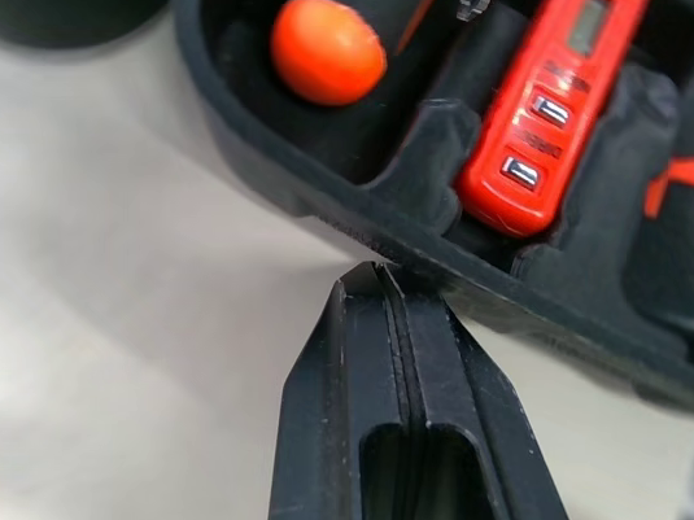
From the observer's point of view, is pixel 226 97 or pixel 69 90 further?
pixel 69 90

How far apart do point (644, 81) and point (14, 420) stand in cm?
13.6

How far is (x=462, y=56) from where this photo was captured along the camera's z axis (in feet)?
0.33

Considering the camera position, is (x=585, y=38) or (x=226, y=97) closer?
(x=226, y=97)

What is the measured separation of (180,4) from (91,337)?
0.197 ft

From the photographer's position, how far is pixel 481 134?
0.10 m

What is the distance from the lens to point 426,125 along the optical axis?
9.2cm

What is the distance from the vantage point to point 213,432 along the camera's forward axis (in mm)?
93

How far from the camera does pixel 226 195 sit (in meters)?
0.10

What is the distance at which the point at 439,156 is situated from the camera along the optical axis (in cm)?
9.1

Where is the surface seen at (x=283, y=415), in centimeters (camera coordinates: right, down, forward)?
(-0.8, 1.8, 6.1)

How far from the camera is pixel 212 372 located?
96 millimetres

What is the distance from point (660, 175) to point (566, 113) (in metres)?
0.02

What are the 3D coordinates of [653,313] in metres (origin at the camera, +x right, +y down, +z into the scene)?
(0.053, 0.009, 0.089)

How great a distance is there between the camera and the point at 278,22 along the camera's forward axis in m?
0.10

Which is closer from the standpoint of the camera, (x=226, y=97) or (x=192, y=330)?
(x=226, y=97)

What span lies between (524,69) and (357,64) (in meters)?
0.03

